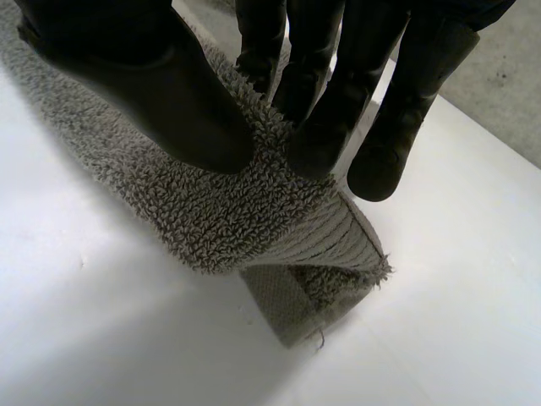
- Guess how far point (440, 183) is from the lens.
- about 0.437 metres
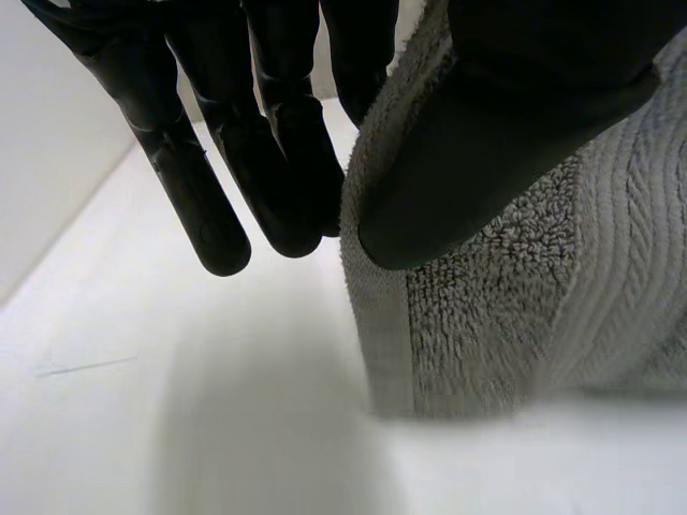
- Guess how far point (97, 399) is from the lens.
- about 0.270 metres
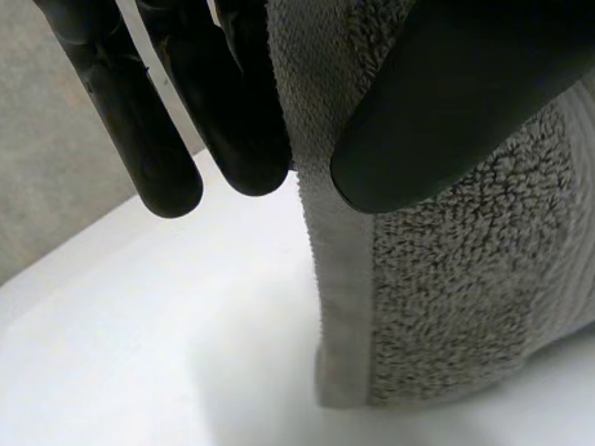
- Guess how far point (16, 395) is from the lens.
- about 0.396 metres
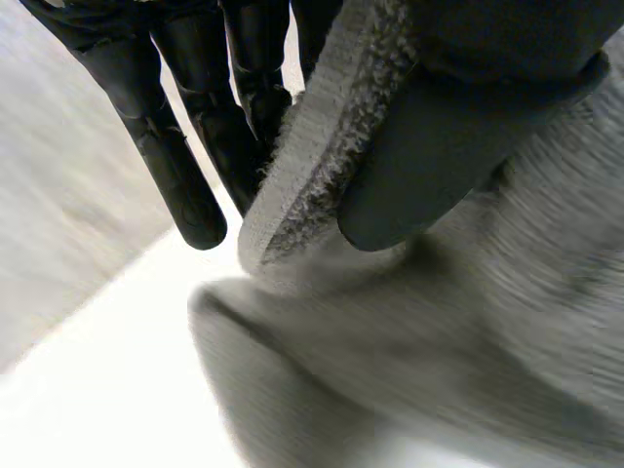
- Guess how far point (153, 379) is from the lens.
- about 0.329 metres
